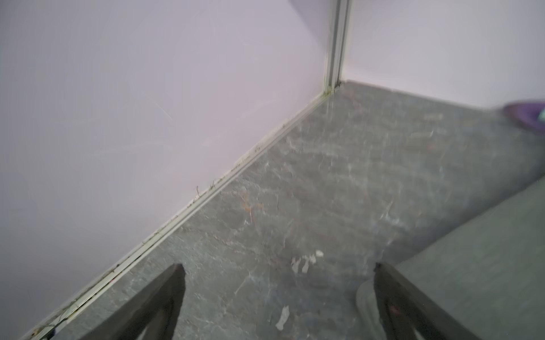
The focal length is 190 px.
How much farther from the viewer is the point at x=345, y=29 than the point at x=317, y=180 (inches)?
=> about 6.0 inches
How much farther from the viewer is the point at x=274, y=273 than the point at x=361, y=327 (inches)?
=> about 1.4 inches
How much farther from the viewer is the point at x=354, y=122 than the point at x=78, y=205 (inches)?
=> about 6.5 inches
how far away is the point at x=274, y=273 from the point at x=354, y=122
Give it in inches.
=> about 12.1 inches
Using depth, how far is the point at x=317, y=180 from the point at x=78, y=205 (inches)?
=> about 11.8 inches
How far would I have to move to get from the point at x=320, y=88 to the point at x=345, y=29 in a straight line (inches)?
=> about 5.1 inches
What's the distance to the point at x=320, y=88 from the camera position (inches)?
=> about 19.6 inches
